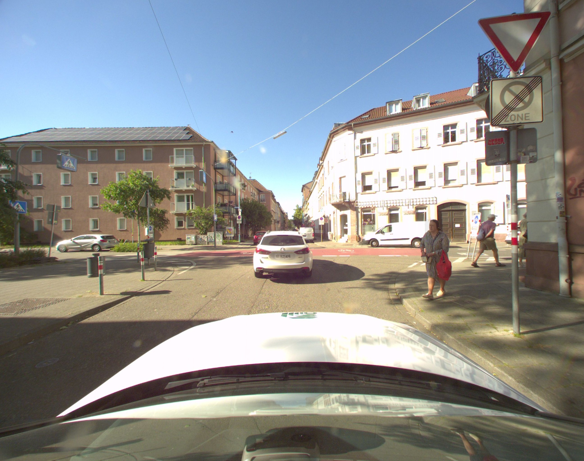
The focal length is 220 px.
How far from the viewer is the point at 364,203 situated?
22236 mm

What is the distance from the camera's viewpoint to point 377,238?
16.9 metres

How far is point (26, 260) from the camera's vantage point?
10.2 metres

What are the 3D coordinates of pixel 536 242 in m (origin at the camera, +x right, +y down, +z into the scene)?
(4.76, 0.27, 4.32)

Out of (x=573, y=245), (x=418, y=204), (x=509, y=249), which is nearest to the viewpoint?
(x=509, y=249)

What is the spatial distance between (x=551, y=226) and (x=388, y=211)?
58.9 feet

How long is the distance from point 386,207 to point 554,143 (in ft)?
59.2

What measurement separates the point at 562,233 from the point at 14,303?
34.7 feet

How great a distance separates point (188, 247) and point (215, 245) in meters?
2.68

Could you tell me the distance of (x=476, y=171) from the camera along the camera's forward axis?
18680 millimetres

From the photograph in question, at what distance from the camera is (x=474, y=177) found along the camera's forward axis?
1875 cm

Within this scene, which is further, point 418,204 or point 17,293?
point 418,204

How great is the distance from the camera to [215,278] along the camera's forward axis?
6861mm

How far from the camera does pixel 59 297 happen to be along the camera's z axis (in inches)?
189

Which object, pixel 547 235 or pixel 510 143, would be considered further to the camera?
pixel 547 235

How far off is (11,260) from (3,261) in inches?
19.1

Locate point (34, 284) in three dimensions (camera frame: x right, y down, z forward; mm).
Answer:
(-7206, 1492, 6014)

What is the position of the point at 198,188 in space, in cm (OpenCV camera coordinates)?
(-1195, -498, 2668)

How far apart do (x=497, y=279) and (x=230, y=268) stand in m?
8.01

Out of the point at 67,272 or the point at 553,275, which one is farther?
the point at 67,272

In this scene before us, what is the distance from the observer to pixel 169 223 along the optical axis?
26.6 meters

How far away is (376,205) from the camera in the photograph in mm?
21815

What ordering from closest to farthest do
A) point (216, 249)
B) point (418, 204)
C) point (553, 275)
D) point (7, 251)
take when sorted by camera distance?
point (553, 275) < point (7, 251) < point (216, 249) < point (418, 204)
